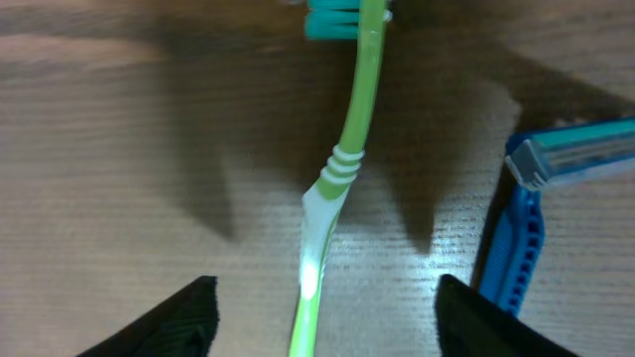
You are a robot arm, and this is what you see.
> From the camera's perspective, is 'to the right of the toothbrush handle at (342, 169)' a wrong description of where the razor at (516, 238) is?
no
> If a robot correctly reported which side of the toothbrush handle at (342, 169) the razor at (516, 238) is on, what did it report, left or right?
right
